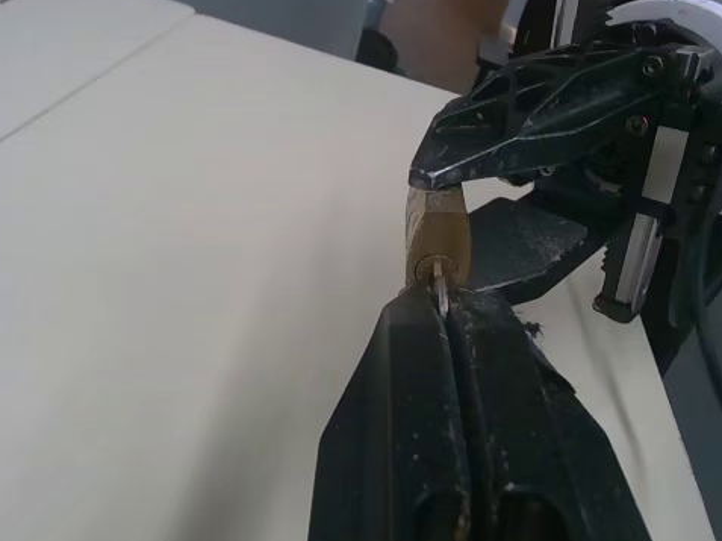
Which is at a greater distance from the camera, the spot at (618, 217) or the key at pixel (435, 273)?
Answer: The spot at (618, 217).
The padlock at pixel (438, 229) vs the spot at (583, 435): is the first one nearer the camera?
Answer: No.
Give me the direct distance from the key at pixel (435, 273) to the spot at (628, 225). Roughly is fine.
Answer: Approximately 78 millimeters.
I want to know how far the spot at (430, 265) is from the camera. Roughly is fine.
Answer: Approximately 101 millimeters.
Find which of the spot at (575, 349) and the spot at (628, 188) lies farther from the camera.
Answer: The spot at (575, 349).
